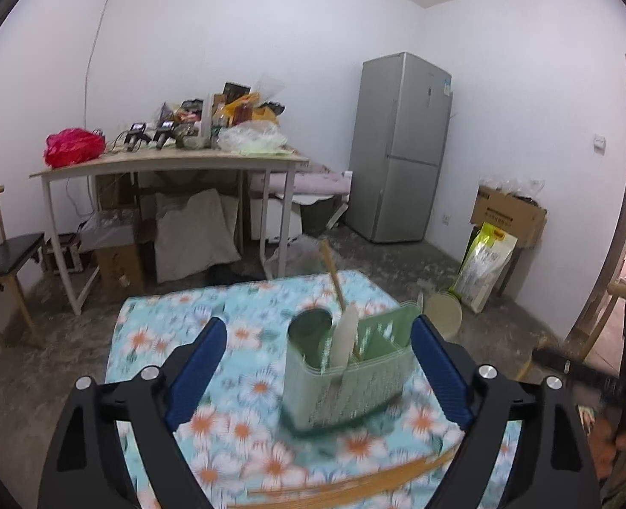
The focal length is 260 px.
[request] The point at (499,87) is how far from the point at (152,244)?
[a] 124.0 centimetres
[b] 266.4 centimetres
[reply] b
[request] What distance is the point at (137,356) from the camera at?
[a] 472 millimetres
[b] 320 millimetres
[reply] b
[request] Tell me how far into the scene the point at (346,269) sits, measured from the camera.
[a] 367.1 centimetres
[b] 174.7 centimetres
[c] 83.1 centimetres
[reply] b
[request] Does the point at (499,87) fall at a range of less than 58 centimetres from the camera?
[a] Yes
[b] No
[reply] b
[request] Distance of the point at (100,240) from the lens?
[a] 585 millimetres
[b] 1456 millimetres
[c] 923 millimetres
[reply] c
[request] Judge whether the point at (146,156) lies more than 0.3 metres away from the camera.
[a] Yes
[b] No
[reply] a
